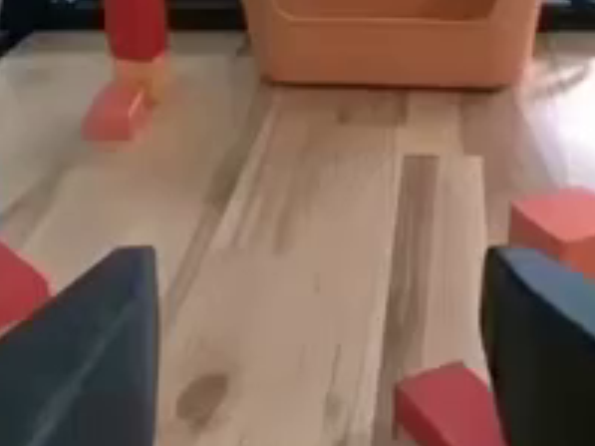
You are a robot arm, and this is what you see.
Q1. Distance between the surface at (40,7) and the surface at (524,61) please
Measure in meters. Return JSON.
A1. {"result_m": 0.401}

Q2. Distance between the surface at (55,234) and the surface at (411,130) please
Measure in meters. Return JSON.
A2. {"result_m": 0.222}

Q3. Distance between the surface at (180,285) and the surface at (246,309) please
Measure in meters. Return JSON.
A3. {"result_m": 0.037}

